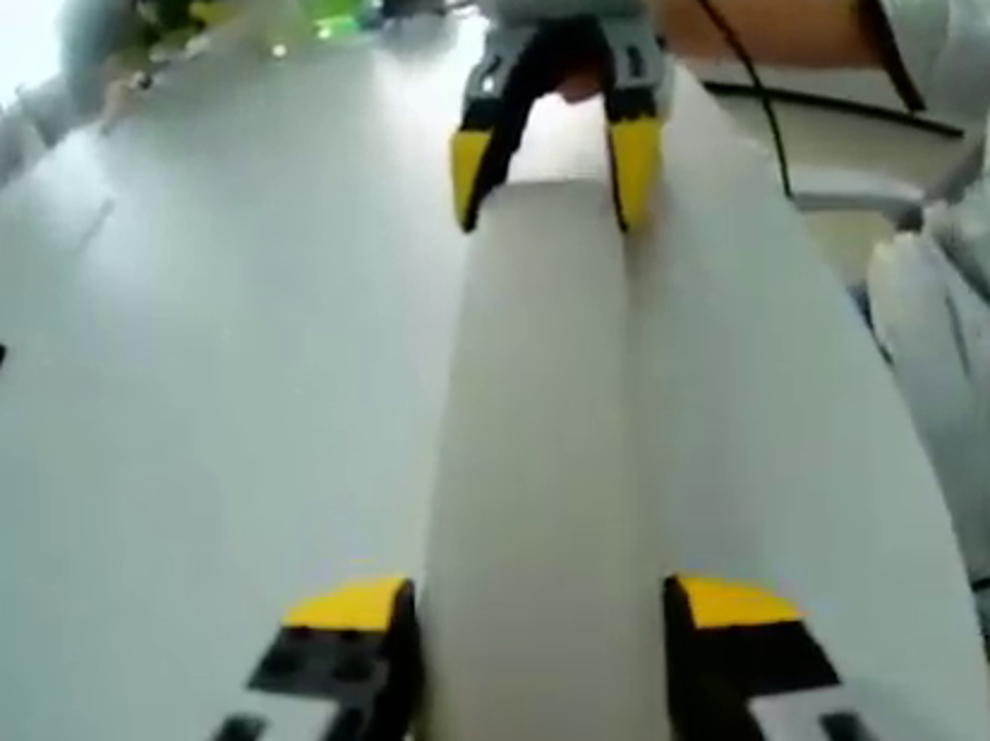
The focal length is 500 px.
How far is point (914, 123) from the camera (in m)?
2.059
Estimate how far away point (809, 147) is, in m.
1.739
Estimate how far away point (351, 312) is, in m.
0.220
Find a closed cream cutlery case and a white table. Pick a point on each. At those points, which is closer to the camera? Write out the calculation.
Closed cream cutlery case: at (542, 488), depth ≈ 12.2 cm
White table: at (171, 416), depth ≈ 18.6 cm
Compare the depths: 12.2 < 18.6
Closer: closed cream cutlery case
